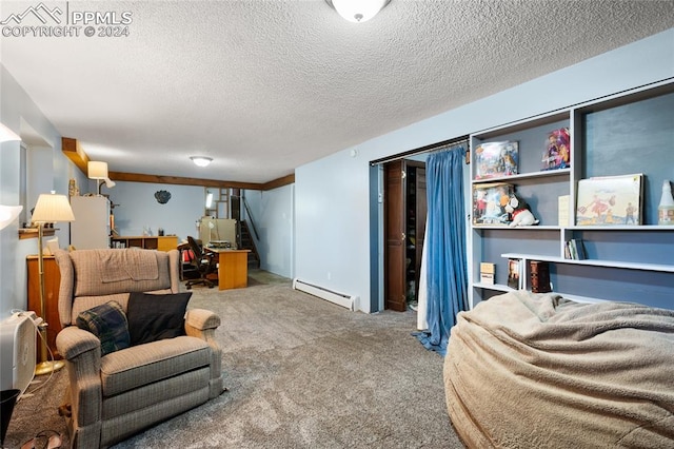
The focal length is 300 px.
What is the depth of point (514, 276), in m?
2.619
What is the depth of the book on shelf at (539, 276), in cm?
241.0
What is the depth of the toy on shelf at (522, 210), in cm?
262.7
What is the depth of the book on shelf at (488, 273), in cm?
286.7
